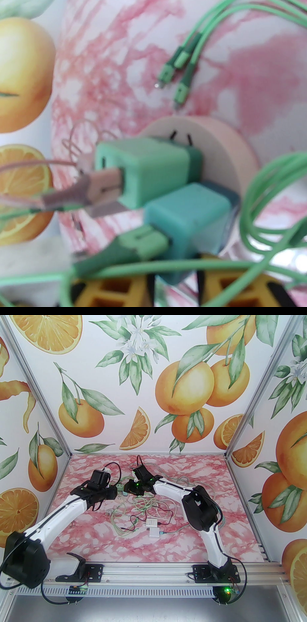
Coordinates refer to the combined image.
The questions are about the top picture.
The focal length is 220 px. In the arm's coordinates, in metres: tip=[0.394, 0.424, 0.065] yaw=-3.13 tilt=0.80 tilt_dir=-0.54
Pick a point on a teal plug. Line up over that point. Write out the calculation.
Teal plug: at (190, 211)
Where the gripper would land: (182, 266)
Offset right in the image ≈ 0.004 m
Offset up in the image ≈ 0.028 m
Image right, in the arm's axes = (cos(yaw), sin(yaw)) = (cos(-3.13), sin(-3.13)) = (-1.000, -0.012)
Image up, in the arm's axes = (-sin(yaw), cos(yaw)) = (0.012, -1.000)
Move = offset right × image right + offset up × image up = 0.004 × (-1.000, -0.012) + 0.028 × (0.012, -1.000) = (-0.004, -0.028) m
New position = tip + move = (0.394, 0.424) + (-0.004, -0.028) = (0.390, 0.396) m
Length of the move = √((-0.004)² + (-0.028)²) = 0.028 m
Lined up before the move (within 0.02 m)? 0.028 ≥ 0.02, so no
